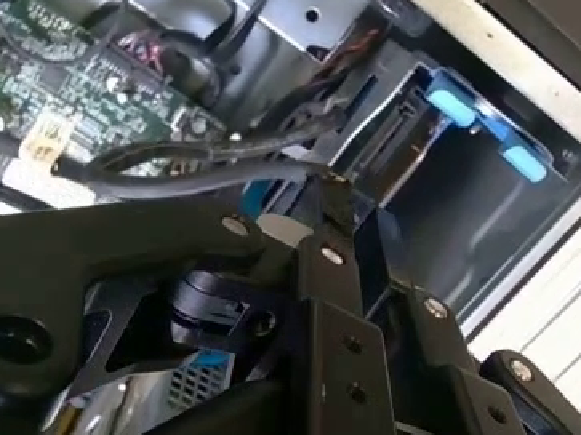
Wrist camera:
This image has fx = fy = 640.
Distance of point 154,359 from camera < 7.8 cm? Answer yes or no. No.
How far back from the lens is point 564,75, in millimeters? 181
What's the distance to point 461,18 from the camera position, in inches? 6.8
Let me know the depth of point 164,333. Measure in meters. 0.105
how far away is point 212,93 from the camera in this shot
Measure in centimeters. 33.2
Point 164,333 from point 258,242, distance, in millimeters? 23
